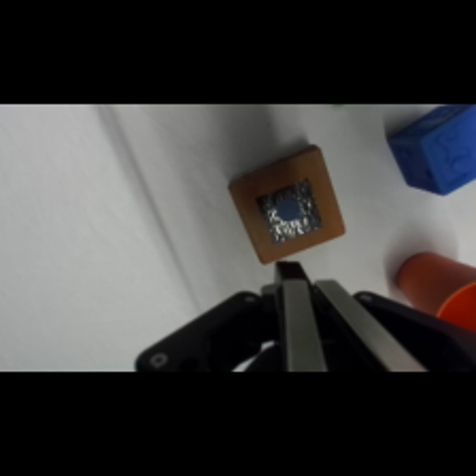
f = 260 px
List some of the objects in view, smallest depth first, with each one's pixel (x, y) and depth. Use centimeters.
blue block: [436, 154], 21.5 cm
brown wooden block: [309, 164], 23.1 cm
orange cup: [436, 285], 24.4 cm

